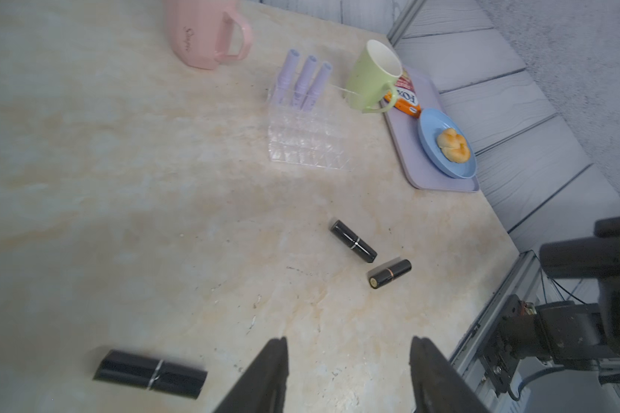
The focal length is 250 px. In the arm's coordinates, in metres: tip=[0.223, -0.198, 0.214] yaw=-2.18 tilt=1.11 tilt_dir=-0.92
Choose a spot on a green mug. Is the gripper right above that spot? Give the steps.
Green mug: at (377, 71)
Where the gripper would land: (235, 358)
Error right in the picture: about 0.136 m
Error up in the picture: about 0.410 m
Picture right, in the arm's axes = (cos(yaw), sin(yaw)) = (cos(-2.18), sin(-2.18)) = (-0.572, -0.820)
Picture up, in the arm's axes = (-sin(yaw), cos(yaw)) = (0.820, -0.572)
Move = error right * picture right + error up * picture up = 0.136 * (-0.572, -0.820) + 0.410 * (0.820, -0.572) = (0.258, -0.346) m
New position = tip + move = (0.223, -0.198) + (0.258, -0.346) = (0.481, -0.544) m
Distance to move = sqrt(0.258^2 + (-0.346)^2) = 0.432 m
Lined up (within 0.02 m)? 0.432 >= 0.02, so no
